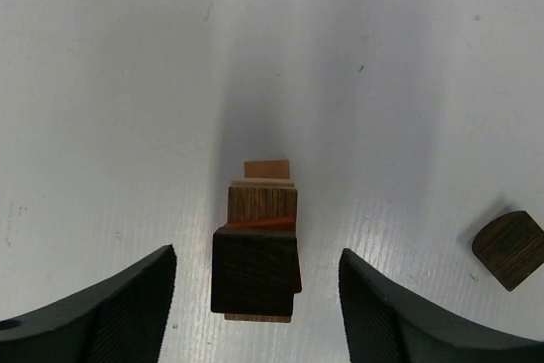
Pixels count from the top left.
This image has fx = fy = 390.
Along the tool axis, the dark brown wood block @ (513,245) sits beyond the tool tip by 3.8 centimetres.
Centering the tool tip on the dark brown wood block @ (513,245) calls for a sideways translation of 13.6 centimetres to the right.
